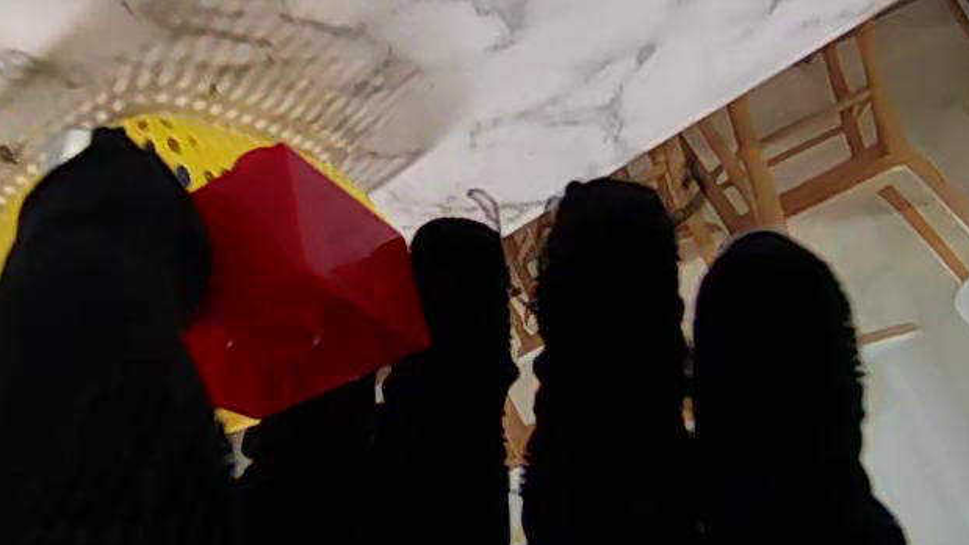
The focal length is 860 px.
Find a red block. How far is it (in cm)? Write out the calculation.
Location: (309, 318)
Edge pixels: (237, 161), (336, 386)
Apparent size = sqrt((336 - 237)^2 + (386 - 161)^2) = 246 px
Real size: about 3.2 cm
Distance = focal length * real size / apparent size = 860 * 3.2 / 246 = 11.2 cm
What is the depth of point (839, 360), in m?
0.117
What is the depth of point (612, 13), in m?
0.304
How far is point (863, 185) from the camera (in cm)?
68.6
